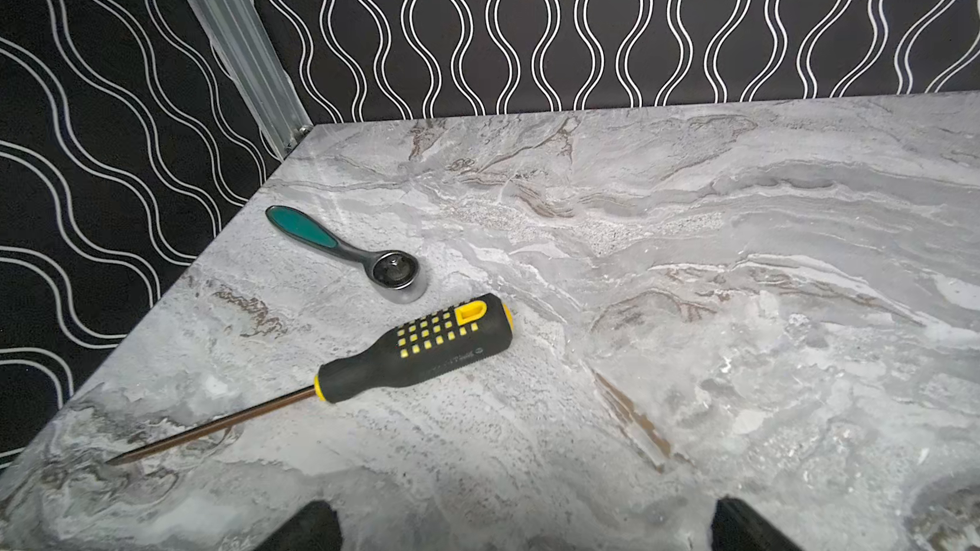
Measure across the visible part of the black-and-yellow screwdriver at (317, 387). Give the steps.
Real size ≈ 19.3 cm
Endpoints: (114, 464), (511, 315)
Apparent size = √((511 − 114)² + (464 − 315)²) = 424 px
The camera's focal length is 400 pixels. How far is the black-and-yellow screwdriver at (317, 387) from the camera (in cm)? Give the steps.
Distance from the camera = focal length × real size ÷ apparent size = 400 × 19.3 ÷ 424 = 18.2 cm
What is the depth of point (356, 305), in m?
0.23
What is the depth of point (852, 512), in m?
0.14
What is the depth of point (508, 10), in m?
0.36
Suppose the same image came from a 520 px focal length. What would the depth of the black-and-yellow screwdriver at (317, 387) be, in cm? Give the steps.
Distance from the camera = focal length × real size ÷ apparent size = 520 × 19.3 ÷ 424 = 23.7 cm
